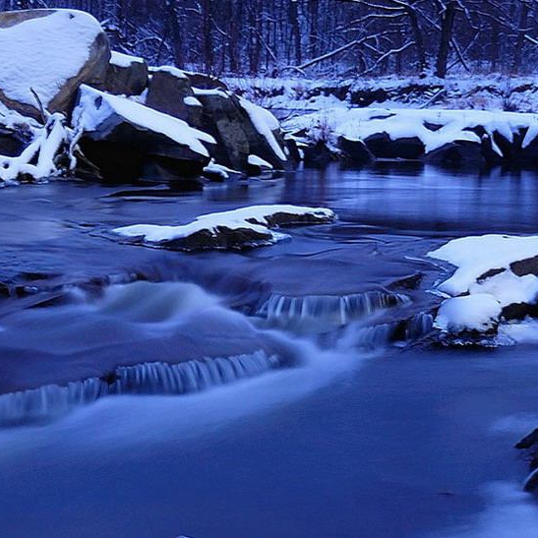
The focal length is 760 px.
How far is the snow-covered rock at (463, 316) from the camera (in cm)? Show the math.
Opposite edges: (436, 315), (501, 313)
Real span ≈ 38.1 cm
Span in pixels = √((501 − 436)² + (315 − 313)²) = 65 px
Depth = focal length × real span ÷ span in pixels = 760 × 38.1 ÷ 65 = 445.5 cm
